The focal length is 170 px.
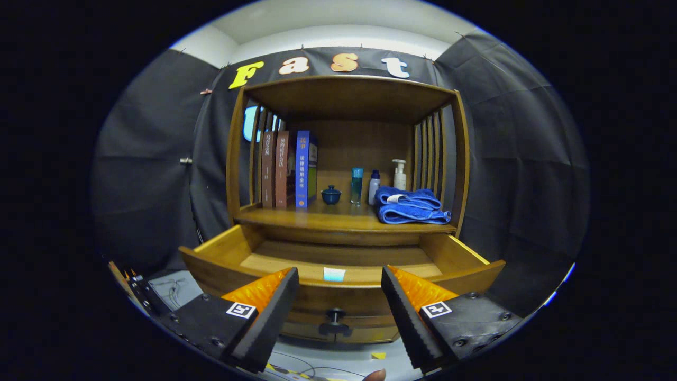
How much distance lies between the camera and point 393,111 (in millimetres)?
488

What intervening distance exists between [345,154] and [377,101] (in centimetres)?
27.8

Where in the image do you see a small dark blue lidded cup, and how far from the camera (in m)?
[330,194], 0.553 m

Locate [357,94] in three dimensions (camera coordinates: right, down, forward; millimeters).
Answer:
(38, -310, 381)

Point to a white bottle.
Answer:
(374, 186)

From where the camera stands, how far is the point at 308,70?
0.907m

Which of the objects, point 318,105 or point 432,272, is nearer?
point 432,272

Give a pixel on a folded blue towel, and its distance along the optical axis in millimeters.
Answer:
(411, 211), 365 millimeters

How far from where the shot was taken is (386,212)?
0.383 m

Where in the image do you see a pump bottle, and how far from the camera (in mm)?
[399,174], 556 mm

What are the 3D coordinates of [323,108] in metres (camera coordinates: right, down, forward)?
(-0.063, -0.334, 0.497)

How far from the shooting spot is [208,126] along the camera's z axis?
920 millimetres

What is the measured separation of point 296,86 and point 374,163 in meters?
0.426

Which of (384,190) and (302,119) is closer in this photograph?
(384,190)

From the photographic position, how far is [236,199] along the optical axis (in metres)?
0.362

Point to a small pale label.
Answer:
(334, 273)

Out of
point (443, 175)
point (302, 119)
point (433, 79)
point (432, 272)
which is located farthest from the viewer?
point (433, 79)

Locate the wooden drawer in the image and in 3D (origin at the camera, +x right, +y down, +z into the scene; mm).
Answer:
(222, 248), at (-247, 121, 279)

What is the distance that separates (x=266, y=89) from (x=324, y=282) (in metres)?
0.476

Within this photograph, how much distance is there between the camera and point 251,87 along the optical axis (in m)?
0.299

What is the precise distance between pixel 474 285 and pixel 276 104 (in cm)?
67.2

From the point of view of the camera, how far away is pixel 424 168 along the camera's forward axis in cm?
53.2

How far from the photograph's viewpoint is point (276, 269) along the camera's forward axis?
34.0 centimetres
